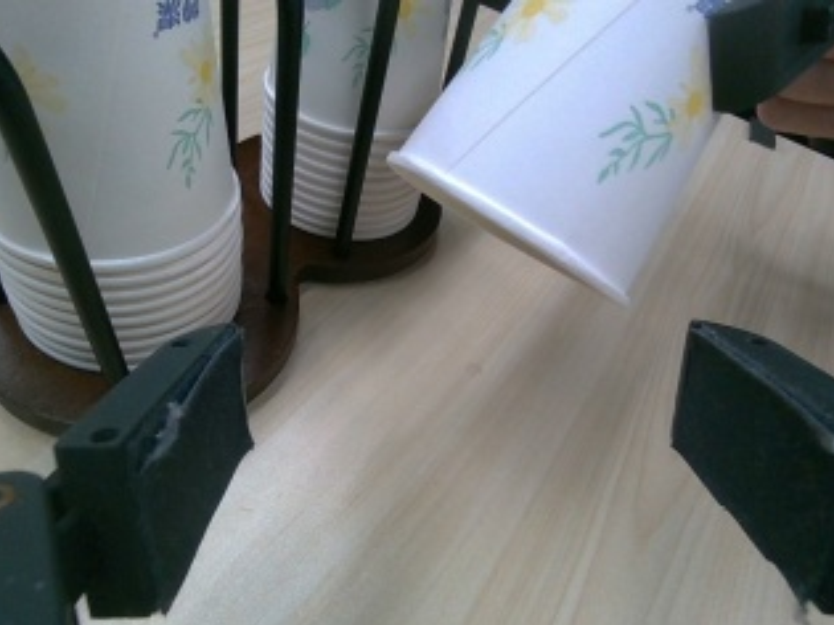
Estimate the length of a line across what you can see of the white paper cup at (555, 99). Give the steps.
True size ≈ 5.5 cm
Edge pixels: (474, 56), (689, 172)
Apparent size = √((689 - 474)² + (172 - 56)²) = 244 px
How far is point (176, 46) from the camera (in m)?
0.13
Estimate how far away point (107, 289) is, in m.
0.15
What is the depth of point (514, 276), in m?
0.27
